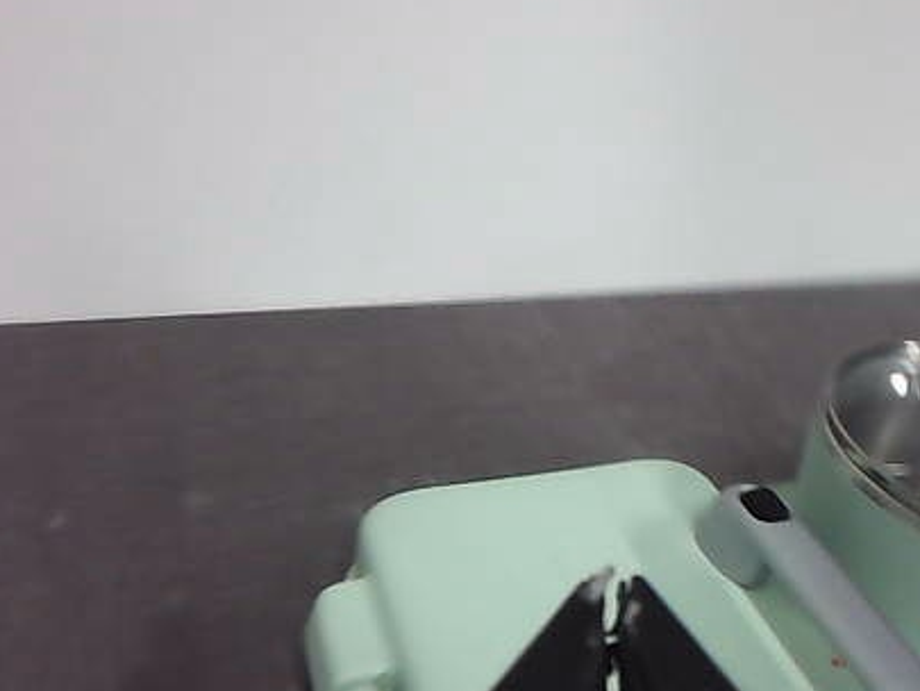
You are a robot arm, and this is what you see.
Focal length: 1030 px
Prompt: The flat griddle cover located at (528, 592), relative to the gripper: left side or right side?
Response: Left

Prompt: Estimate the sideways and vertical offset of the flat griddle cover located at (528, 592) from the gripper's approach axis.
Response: Left: 1.3 in, down: 6.0 in

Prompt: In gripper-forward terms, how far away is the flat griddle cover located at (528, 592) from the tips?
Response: 9.4 in

